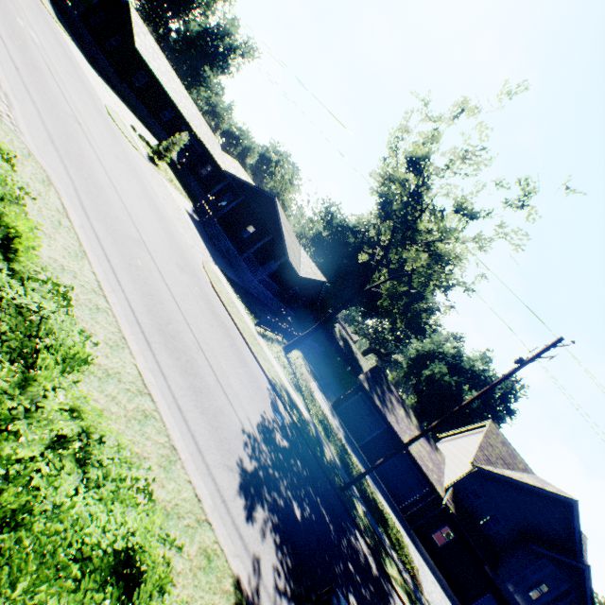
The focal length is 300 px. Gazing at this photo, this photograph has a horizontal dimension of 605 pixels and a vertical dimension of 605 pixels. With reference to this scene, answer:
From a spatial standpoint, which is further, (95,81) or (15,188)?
(95,81)

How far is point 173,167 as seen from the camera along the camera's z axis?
3250 centimetres

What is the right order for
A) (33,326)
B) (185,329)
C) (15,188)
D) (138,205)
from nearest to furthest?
1. (33,326)
2. (15,188)
3. (185,329)
4. (138,205)

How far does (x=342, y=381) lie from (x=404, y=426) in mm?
23533

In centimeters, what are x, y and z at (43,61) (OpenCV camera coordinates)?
(-1303, -1208, 1519)

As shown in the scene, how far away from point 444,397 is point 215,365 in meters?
53.3

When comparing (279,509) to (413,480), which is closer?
(279,509)

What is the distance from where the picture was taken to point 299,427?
14.3m

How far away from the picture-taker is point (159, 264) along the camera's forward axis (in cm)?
1188

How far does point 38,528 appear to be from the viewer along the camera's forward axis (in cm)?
202

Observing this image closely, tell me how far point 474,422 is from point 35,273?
6756 cm

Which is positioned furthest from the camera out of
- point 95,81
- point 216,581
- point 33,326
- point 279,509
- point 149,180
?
point 95,81

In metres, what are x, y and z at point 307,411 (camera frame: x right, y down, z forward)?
(0.30, 6.35, 17.59)

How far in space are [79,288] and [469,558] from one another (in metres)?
30.7

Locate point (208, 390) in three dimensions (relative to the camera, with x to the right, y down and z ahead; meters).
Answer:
(-2.79, 2.62, 8.97)

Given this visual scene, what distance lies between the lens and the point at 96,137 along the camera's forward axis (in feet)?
49.9

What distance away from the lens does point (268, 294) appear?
30.1 meters

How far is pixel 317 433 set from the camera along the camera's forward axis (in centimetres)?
1644

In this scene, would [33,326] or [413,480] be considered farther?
[413,480]

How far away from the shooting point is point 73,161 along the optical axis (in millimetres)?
10750

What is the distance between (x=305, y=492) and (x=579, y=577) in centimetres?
2425

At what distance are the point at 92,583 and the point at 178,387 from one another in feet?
19.4

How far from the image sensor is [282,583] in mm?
6520
